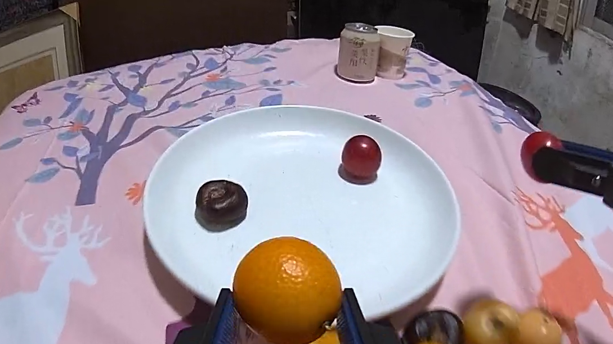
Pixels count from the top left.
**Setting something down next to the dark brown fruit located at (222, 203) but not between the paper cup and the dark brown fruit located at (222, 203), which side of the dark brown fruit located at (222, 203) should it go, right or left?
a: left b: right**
a

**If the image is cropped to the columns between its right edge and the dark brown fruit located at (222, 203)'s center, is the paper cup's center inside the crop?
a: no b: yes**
b

